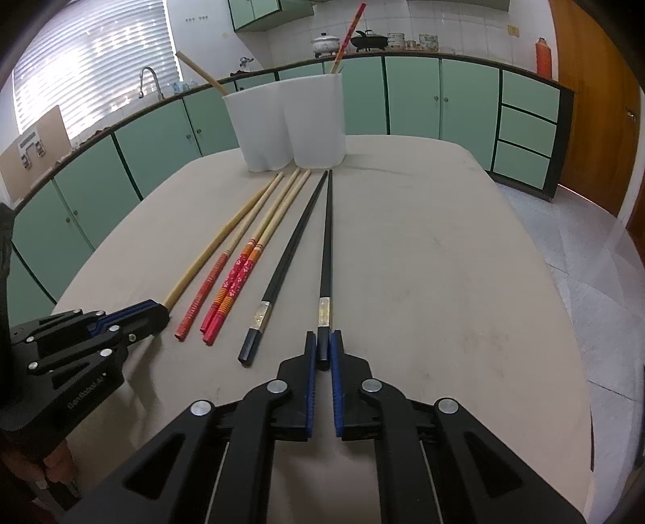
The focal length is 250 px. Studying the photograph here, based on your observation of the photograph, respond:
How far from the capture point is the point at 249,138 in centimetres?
28.4

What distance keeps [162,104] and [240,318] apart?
63.61 inches

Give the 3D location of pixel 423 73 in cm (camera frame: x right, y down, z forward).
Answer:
(60.8, -120.5, 102.4)

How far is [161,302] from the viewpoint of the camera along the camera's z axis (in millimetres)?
170

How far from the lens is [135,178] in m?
1.083

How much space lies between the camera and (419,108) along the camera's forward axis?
1.218m

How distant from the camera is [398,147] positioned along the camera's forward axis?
1.080ft

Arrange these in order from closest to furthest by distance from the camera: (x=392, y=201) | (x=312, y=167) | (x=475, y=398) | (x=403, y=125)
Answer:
(x=475, y=398), (x=392, y=201), (x=312, y=167), (x=403, y=125)

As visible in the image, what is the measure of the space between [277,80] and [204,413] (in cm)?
229.3

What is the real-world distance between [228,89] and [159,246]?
1749 mm

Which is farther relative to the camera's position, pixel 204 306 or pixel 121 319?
pixel 204 306

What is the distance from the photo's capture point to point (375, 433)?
2.49 inches

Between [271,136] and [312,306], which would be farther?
[271,136]

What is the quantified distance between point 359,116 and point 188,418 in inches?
74.59

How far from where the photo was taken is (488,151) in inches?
44.51

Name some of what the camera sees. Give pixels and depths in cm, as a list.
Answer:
- black chopstick (325, 258): 17.3 cm

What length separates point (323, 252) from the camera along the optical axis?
17.8 centimetres

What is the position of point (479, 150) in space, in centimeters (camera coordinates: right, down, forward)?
(97.8, -77.1, 116.9)
